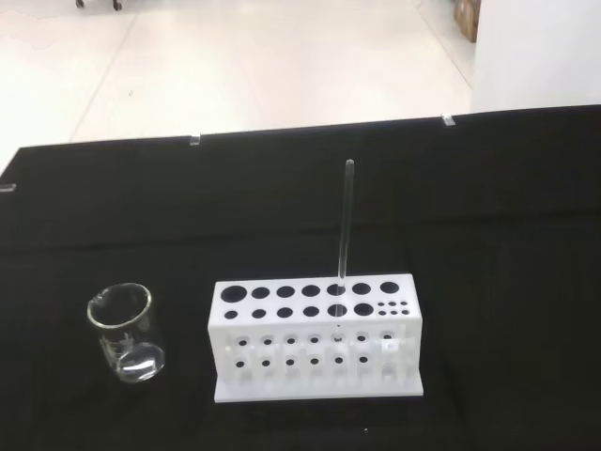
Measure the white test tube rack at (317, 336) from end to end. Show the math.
True size ≈ 22.8 cm
Edges: (210, 339), (421, 332)
Size in the image = √((421 − 210)² + (339 − 332)²) = 211 px
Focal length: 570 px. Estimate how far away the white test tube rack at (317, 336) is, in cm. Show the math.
Distance = focal length × true size ÷ size in the image = 570 × 22.8 ÷ 211 = 61.6 cm
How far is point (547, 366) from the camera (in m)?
0.654
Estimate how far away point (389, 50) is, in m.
3.244
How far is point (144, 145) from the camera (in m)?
1.125
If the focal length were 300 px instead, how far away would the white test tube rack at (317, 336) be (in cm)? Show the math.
Distance = focal length × true size ÷ size in the image = 300 × 22.8 ÷ 211 = 32.4 cm
